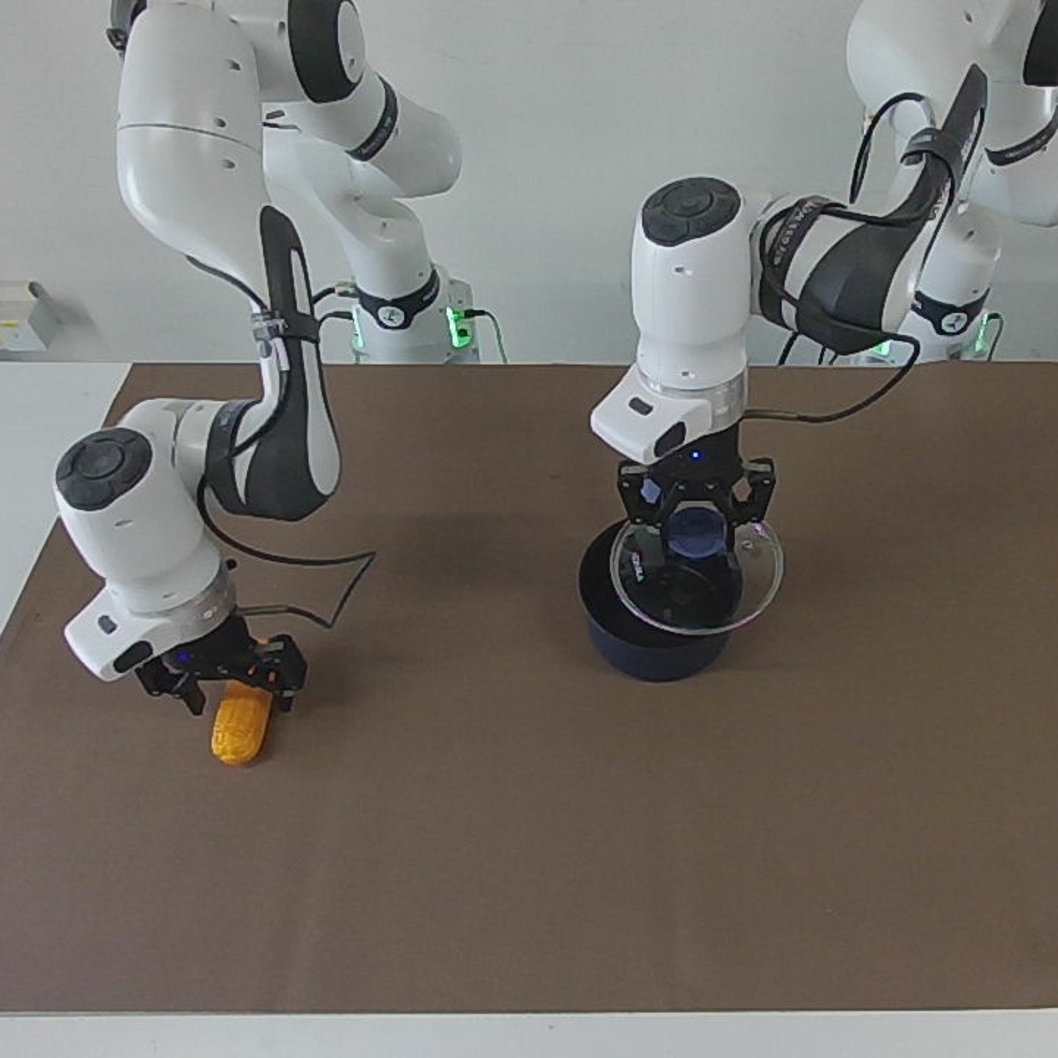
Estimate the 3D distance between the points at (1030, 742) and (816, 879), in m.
0.270
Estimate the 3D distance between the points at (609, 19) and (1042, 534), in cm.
108.1
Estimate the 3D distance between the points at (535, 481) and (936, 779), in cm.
57.7
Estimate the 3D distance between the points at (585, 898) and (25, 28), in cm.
163.3
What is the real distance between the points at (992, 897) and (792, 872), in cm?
18.5
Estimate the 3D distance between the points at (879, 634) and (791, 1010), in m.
0.395
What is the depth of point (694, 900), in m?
0.832
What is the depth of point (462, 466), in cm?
113.8
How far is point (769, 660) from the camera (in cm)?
98.1
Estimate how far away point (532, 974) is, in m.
0.793
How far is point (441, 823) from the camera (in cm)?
86.9
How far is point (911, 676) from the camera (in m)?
0.971
